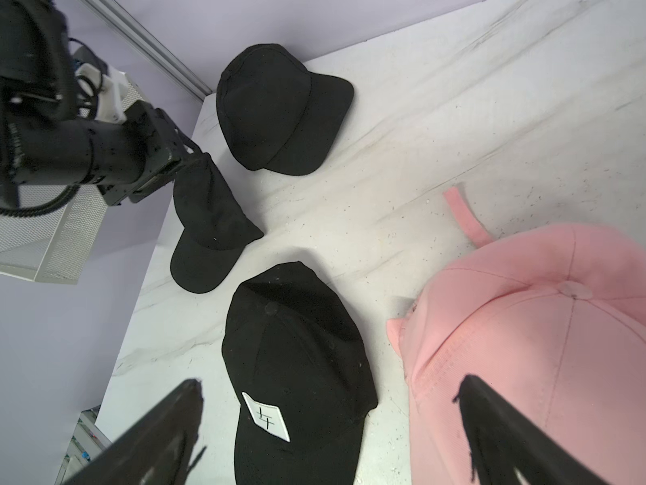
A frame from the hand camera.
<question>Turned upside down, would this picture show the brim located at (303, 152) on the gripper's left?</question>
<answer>no</answer>
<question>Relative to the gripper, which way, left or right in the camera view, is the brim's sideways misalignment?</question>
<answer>left</answer>
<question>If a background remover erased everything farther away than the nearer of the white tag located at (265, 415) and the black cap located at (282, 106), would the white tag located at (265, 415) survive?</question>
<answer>yes</answer>
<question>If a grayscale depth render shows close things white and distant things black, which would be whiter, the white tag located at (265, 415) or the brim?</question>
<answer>the white tag</answer>
